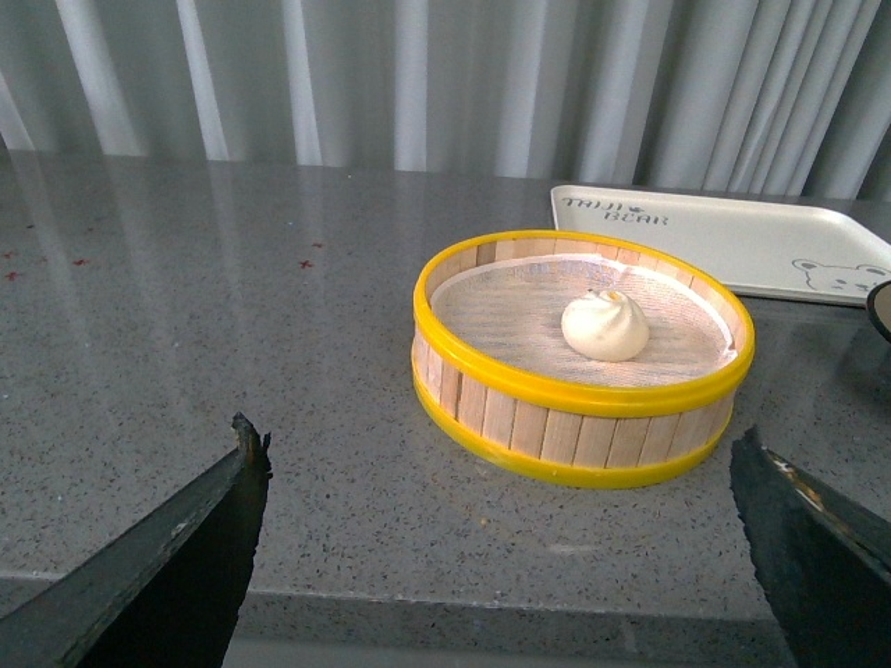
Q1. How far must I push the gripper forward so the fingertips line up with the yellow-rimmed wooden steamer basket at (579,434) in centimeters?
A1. about 14.4 cm

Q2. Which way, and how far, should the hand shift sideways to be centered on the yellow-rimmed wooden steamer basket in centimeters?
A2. 6.0 cm to the right

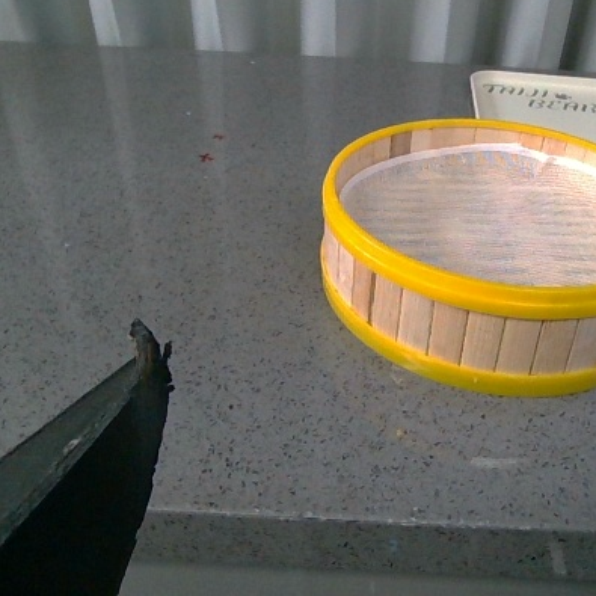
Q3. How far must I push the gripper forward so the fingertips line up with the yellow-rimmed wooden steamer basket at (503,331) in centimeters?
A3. about 14.6 cm

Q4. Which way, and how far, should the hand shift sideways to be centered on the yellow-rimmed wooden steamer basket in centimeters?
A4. 5.8 cm to the right

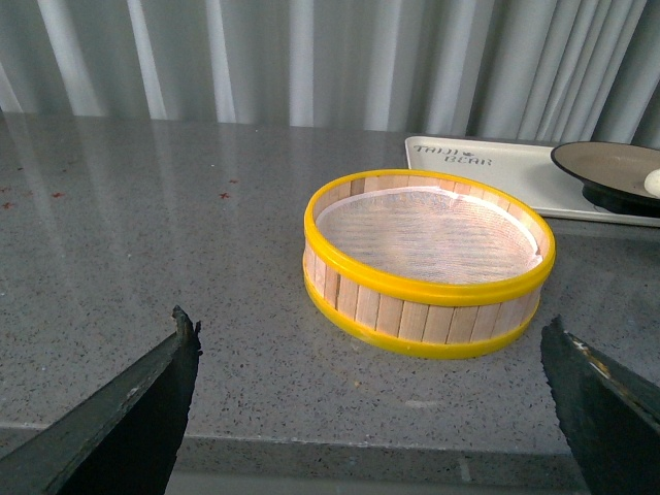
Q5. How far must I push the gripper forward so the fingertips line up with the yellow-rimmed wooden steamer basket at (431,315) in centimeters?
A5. about 14.7 cm

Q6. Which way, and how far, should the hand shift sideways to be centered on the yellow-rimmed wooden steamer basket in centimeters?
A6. 6.2 cm to the right

